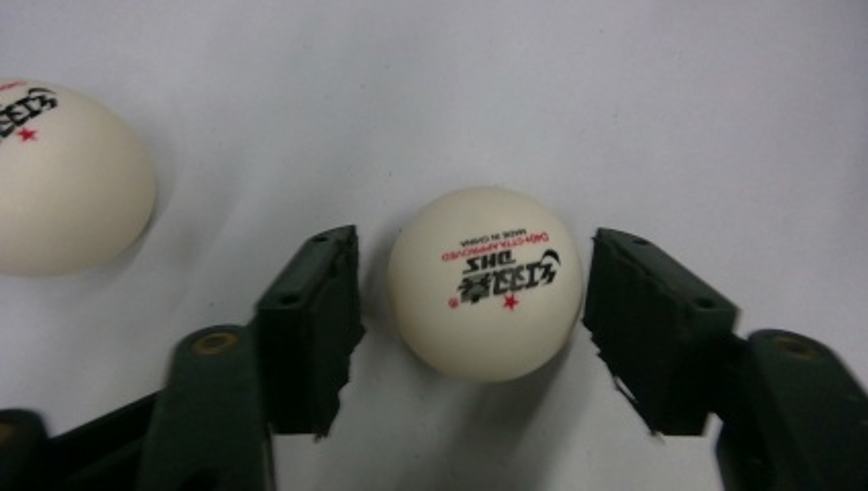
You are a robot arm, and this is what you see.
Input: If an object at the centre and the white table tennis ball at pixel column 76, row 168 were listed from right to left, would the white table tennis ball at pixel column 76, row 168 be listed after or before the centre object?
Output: After.
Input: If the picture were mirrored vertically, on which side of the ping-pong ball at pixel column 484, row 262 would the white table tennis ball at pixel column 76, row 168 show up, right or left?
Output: Left.
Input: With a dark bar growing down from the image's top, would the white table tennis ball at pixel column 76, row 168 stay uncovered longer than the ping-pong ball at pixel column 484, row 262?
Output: No.
